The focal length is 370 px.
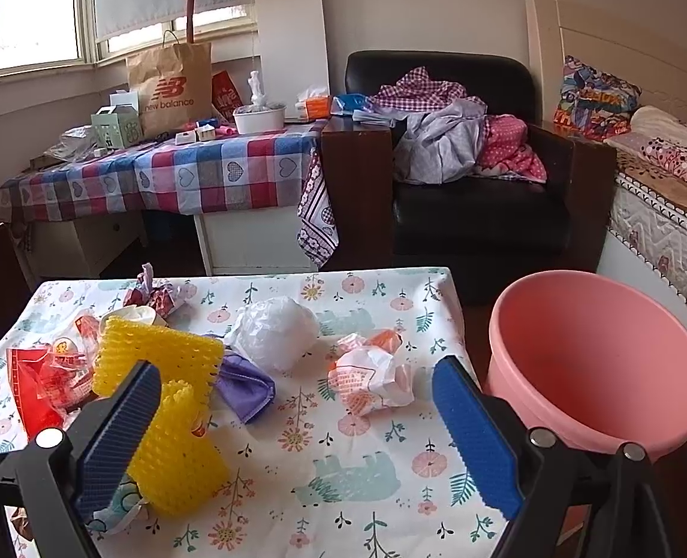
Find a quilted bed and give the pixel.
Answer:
(684, 201)

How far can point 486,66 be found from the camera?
48.69 inches

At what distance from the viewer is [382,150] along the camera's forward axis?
892 mm

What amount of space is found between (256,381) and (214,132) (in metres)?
1.017

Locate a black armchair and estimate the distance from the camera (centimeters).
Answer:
[475,201], 97.3 centimeters

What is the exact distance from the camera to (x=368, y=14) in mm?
1275

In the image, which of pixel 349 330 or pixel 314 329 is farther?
pixel 349 330

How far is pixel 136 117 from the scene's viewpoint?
3.765 feet

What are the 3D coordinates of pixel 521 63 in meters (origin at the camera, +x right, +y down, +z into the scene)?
(0.796, -0.890, 1.245)

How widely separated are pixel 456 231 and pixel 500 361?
0.771 metres

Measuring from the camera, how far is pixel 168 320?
1.135 ft

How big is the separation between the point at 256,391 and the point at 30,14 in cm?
202.3

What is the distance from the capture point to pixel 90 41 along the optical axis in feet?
4.337

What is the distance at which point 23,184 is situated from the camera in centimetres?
95.1

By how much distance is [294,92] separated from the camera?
1.367 m

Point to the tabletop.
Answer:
[355, 542]

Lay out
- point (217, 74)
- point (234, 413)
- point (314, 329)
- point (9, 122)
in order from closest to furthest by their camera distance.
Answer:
1. point (234, 413)
2. point (314, 329)
3. point (9, 122)
4. point (217, 74)

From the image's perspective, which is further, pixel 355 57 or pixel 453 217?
pixel 355 57

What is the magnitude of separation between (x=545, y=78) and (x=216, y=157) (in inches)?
53.85

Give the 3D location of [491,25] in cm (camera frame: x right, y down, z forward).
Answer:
(69.8, -108.8, 124.7)
